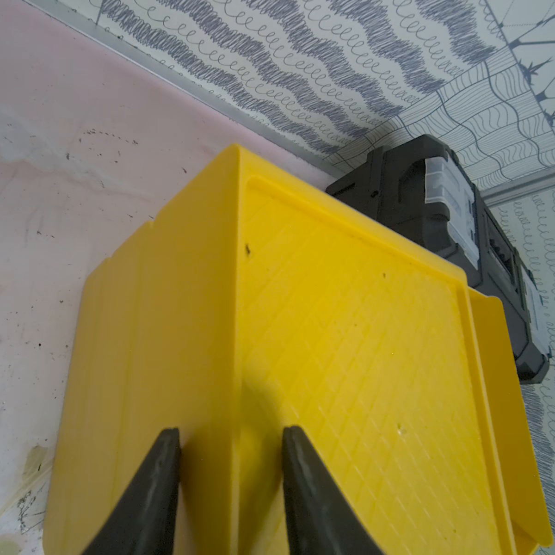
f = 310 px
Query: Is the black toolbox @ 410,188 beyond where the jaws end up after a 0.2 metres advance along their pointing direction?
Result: yes
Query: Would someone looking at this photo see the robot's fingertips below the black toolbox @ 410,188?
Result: Yes.
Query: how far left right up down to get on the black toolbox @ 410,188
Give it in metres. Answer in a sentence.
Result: Go 0.223 metres right and 0.000 metres up.
